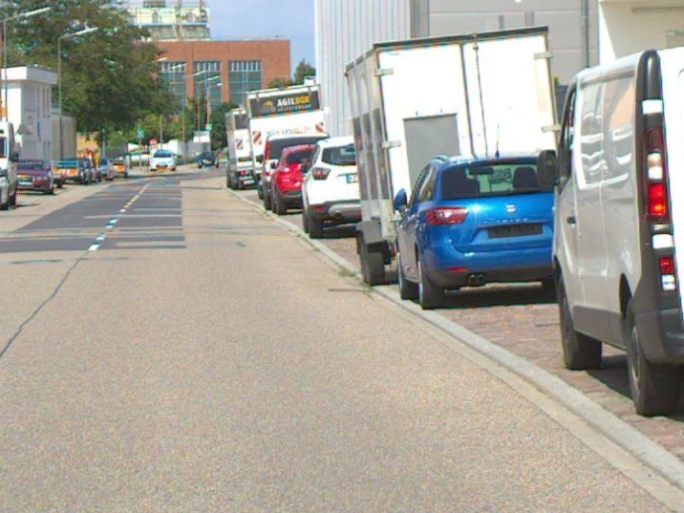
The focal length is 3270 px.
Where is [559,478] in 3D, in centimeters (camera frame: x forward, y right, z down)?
(1499, 99, 100)

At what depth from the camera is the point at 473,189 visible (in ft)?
99.5

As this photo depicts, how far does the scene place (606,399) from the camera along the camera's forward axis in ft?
61.4

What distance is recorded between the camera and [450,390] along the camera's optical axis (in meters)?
19.9

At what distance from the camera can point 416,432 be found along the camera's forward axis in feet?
56.9

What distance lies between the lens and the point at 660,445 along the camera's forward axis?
16.3 meters

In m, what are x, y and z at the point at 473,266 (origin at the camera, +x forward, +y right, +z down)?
(29.69, 1.18, 0.09)

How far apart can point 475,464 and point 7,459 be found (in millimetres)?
2256

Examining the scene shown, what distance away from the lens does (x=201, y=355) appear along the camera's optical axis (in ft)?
77.5

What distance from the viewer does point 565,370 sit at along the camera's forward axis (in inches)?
836

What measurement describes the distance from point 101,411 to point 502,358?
5066mm

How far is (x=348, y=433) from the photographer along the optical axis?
17.2m

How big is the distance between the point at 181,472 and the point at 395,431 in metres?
2.45

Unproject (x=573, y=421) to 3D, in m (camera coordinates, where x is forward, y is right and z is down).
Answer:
(17.84, 1.25, 0.89)

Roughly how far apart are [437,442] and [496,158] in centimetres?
1408

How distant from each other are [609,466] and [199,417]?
3.35 meters

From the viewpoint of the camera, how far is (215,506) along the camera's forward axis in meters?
13.9

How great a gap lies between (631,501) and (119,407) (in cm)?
546
